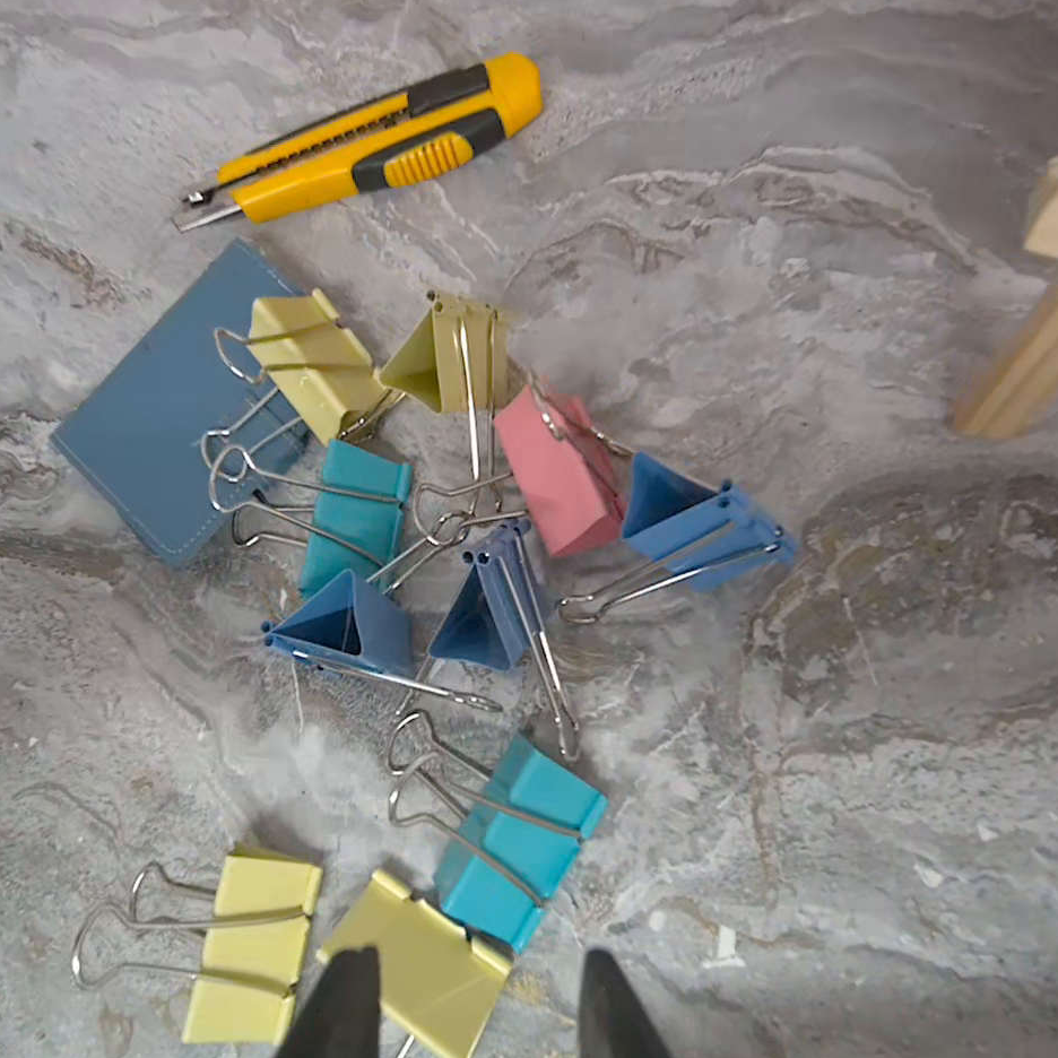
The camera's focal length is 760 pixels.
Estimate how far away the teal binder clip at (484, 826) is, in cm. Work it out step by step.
Real size ≈ 6.8 cm
Opposite edges: (388, 769), (565, 874)
Size in pixels = √((565 - 388)² + (874 - 769)²) = 206 px
Depth = focal length × real size / size in pixels = 760 × 6.8 / 206 = 25.1 cm
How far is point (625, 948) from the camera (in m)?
0.231
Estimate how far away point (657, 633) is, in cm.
25.1
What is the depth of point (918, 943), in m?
0.213
